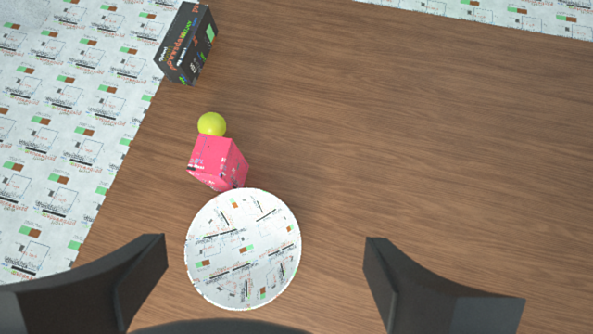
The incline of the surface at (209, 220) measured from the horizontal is 64 deg.
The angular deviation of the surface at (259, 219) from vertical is 42 deg.
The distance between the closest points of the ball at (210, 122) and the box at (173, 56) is 3.0 inches.
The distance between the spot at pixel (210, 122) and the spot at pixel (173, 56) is 5.0 inches.
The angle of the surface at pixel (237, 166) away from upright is 0 deg.
